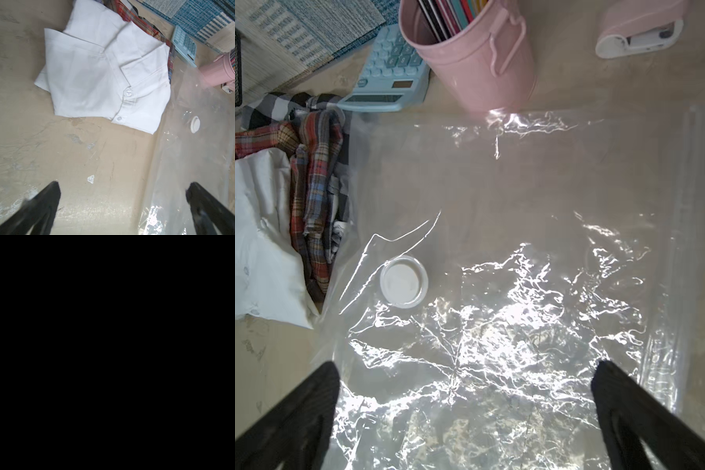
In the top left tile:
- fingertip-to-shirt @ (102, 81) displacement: 5.4 centimetres left, then 1.9 centimetres up, then 22.4 centimetres forward
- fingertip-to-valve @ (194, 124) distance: 44.8 centimetres
